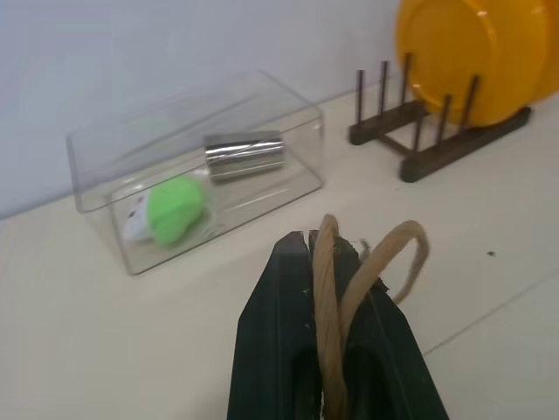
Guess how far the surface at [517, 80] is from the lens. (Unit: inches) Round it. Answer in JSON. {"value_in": 13}
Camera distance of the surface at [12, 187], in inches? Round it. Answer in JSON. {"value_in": 15}
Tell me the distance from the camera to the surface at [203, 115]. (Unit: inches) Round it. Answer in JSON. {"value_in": 18}
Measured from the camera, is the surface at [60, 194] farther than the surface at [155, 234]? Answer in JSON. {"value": true}
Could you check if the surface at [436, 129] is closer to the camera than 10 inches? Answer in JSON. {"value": false}
